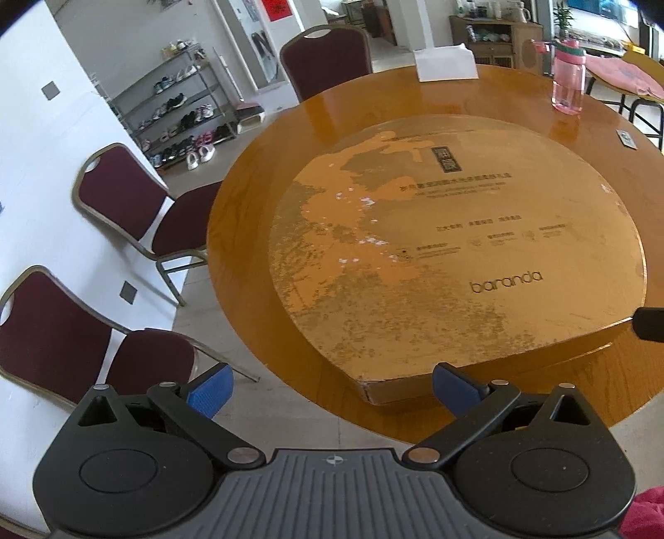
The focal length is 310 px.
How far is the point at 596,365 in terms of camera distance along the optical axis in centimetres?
21.6

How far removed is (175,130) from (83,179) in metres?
2.019

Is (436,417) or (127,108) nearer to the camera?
(436,417)

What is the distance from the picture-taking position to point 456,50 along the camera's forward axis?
547 millimetres

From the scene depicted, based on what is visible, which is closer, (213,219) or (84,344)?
(213,219)

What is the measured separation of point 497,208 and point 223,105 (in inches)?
117.88

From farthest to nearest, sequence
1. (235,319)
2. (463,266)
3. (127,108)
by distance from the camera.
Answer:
(127,108), (235,319), (463,266)

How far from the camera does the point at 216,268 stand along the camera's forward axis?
43.2 cm

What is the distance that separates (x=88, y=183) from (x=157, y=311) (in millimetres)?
710

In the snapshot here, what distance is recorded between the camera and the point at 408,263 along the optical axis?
232mm

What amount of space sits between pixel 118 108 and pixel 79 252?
8.009 feet

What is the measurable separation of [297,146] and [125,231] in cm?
94.7

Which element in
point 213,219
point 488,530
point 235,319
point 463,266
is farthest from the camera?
point 213,219

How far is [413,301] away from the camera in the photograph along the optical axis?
215 millimetres

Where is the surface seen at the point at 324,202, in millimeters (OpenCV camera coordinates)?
(-13, -85, 291)

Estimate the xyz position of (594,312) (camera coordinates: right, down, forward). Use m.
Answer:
(0.194, 0.017, 0.172)

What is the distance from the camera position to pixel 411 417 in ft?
0.832

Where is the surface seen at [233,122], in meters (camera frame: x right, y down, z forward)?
(-0.996, -1.609, 2.521)

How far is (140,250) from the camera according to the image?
111.2 cm

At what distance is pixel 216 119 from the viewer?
2.437 meters

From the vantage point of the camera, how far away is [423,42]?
2.234m

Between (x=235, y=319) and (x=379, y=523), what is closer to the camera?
(x=379, y=523)

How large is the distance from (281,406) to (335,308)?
0.955 m
